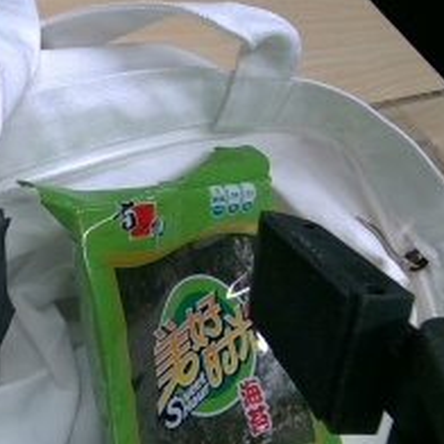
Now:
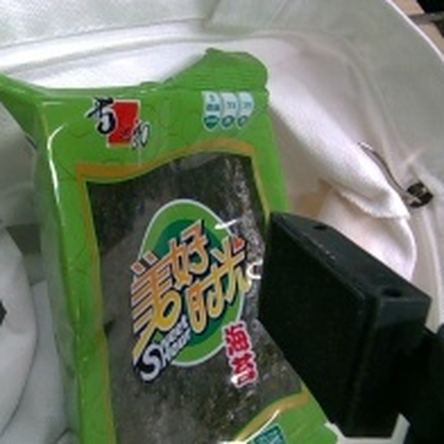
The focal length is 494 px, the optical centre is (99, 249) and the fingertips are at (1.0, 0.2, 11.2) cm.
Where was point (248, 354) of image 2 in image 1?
[262, 406]
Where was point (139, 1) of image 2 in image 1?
[155, 116]
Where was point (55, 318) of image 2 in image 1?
[93, 376]
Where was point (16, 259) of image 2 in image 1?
[61, 326]
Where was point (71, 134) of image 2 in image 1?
[100, 233]
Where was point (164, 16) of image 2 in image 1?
[177, 124]
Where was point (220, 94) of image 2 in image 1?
[225, 187]
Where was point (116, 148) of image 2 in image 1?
[138, 239]
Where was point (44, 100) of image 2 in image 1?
[80, 209]
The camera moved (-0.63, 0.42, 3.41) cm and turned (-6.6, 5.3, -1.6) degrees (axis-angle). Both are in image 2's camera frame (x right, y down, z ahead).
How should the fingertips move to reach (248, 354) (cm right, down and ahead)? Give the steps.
Match in image 1: (262, 406)
Lens distortion: small
Without the rotation = (262, 406) rotated by (6.6, -5.3, 1.6) degrees = (205, 346)
Disparity in x = 205 − 248 = -43 px
Pixels from centre = 205 − 99 = 106 px
Depth = (focal length × move right − pixels from centre × move ahead) ÷ disparity = (494 × (-0.63) − 106 × 3.41) ÷ (-43) = (-311.22 − 361.46) ÷ (-43) = -672.68 ÷ (-43) = 15.6 cm
Right of the camera = (x − centre x) × depth ÷ focal length = (248 − 99) × 15.6 ÷ 494 = 4.7 cm
Down from the camera = (y − centre y) × depth ÷ focal length = (354 − 249) × 15.6 ÷ 494 = 3.3 cm
Offset = (right, down, depth) − fingertips = (4.7, 3.3, 15.6) − (1.0, 0.2, 11.2) = (3.7, 3.1, 4.4) cm
Between the fingers? no
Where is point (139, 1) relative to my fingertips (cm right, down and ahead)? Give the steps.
Match in image 1: (155, 116)
Lens distortion: small
Without the rotation = (155, 116) rotated by (6.6, -5.3, 1.6) degrees = (115, 55)
Disparity in y = 55 − 1 = 54 px
Pixels from centre = 55 − 249 = -194 px
Depth = (focal length × move down − pixels from centre × move ahead) ÷ disparity = (494 × 0.42 − (-194) × 3.41) ÷ 54 = (207.48 − (-661.54)) ÷ 54 = 869.02 ÷ 54 = 16.1 cm
Right of the camera = (x − centre x) × depth ÷ focal length = (139 − 99) × 16.1 ÷ 494 = 1.3 cm
Down from the camera = (y − centre y) × depth ÷ focal length = (1 − 249) × 16.1 ÷ 494 = -8.1 cm
Offset = (right, down, depth) − fingertips = (1.3, -8.1, 16.1) − (1.0, 0.2, 11.2) = (0.3, -8.3, 4.9) cm
Between the fingers? no
